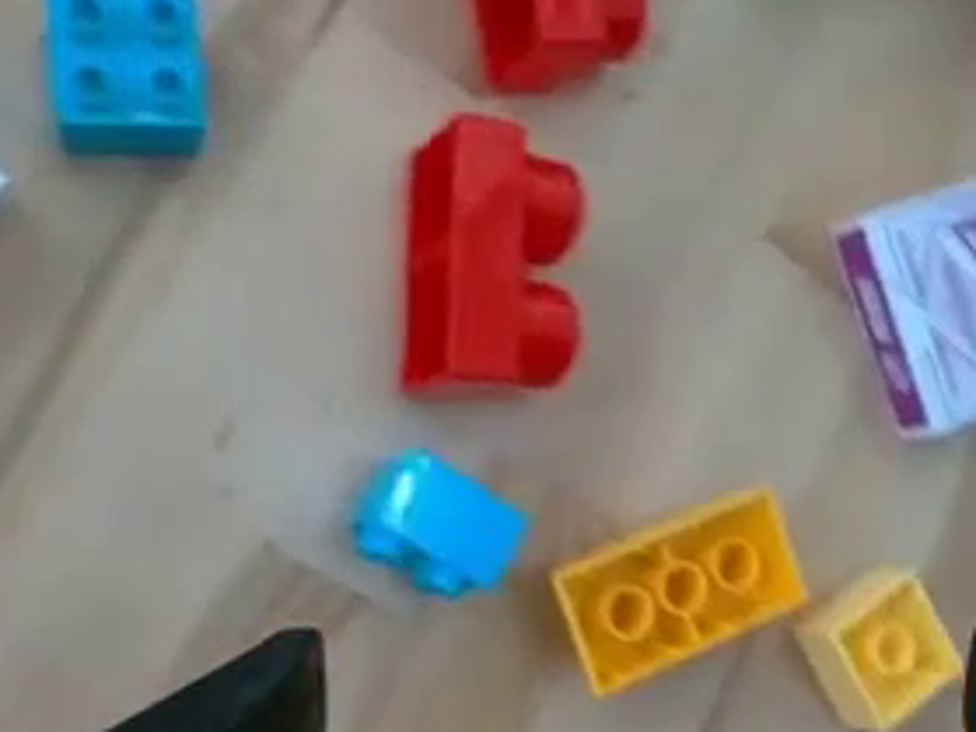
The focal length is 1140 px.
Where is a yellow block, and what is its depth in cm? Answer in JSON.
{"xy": [872, 639], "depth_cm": 30.4}
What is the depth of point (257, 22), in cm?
28.2
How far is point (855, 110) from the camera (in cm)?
34.1
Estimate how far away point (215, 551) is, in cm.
26.9
